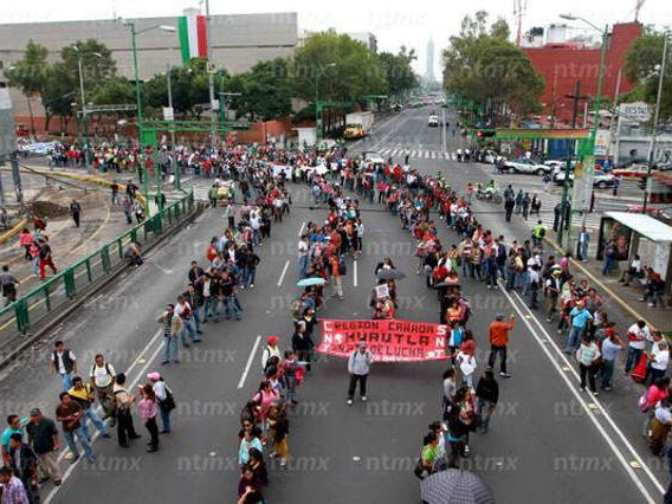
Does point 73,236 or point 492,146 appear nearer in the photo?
point 73,236

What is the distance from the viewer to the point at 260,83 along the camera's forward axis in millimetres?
72479

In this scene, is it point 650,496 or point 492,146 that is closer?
point 650,496

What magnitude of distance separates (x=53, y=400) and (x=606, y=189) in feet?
133

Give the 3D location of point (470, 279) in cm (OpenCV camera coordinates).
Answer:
(462, 96, 2146)

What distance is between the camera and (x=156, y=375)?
11.0 meters

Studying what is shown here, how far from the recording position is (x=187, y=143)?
6863 cm

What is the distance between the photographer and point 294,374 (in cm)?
1241

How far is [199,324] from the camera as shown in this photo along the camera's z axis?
657 inches

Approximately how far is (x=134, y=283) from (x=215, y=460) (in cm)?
1202

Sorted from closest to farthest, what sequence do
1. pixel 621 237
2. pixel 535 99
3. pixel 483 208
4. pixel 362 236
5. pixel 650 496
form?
pixel 650 496
pixel 621 237
pixel 362 236
pixel 483 208
pixel 535 99

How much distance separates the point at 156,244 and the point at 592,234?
1963 cm

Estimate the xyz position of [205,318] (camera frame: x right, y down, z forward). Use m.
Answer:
(-3.66, 1.87, 17.54)

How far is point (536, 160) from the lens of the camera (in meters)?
57.8

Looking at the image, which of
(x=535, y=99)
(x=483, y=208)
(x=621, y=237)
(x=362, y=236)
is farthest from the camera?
(x=535, y=99)

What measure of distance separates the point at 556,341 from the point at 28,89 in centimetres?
7700

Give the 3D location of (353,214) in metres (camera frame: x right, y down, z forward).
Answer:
(0.71, -1.53, 25.63)

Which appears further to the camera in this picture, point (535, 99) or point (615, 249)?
point (535, 99)

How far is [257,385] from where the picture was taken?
45.0 feet

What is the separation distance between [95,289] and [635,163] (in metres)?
46.2

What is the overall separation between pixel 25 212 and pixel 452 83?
59037mm

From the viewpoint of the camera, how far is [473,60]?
247 feet

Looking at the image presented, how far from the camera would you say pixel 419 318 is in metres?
17.6
